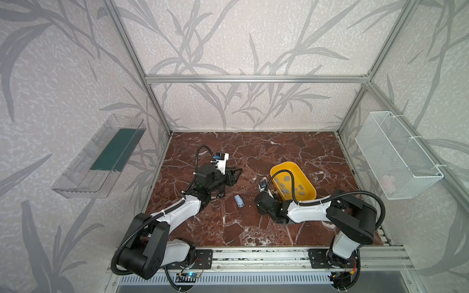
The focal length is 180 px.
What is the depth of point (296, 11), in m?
0.756
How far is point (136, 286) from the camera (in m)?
0.706
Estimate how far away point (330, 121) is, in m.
1.223
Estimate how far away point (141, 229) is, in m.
0.423
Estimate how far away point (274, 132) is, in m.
1.242
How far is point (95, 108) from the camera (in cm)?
67.8
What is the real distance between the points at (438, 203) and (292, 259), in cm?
58.2
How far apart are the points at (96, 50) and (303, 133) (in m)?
1.135
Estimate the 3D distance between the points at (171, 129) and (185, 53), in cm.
55.1
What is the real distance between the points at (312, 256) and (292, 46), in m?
0.953
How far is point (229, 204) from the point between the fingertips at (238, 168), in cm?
20.5
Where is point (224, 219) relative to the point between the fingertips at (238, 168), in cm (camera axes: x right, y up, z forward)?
-6.7, -24.6, 1.7
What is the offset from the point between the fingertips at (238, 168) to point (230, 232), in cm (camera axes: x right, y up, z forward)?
-3.5, -29.0, -2.1
